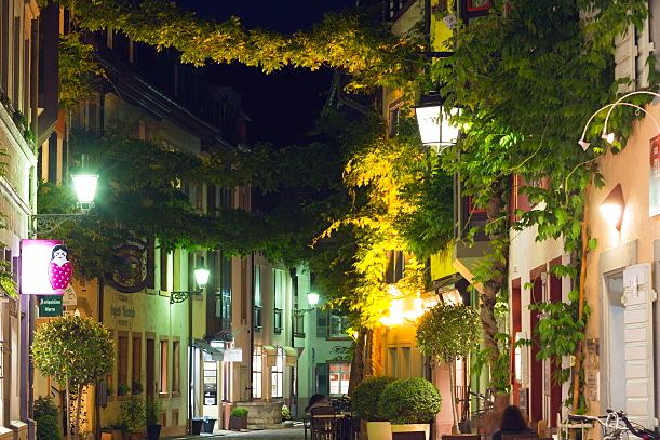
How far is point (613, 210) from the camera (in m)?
11.957
